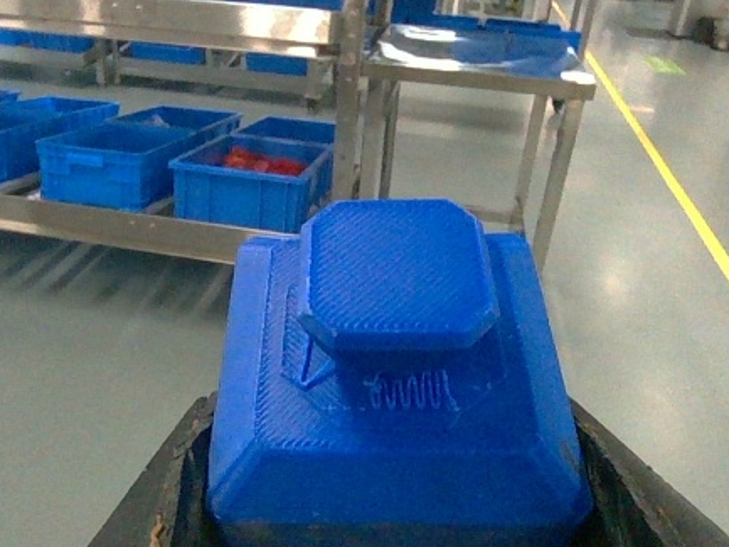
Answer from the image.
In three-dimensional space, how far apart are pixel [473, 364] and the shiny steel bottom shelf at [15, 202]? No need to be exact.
193 centimeters
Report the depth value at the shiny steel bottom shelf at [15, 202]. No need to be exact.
176 centimeters
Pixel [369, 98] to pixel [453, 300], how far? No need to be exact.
166 centimeters
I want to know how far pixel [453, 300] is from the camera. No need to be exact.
7 centimeters
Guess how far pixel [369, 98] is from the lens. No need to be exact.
168 centimeters
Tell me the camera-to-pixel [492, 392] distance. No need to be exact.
8 centimeters
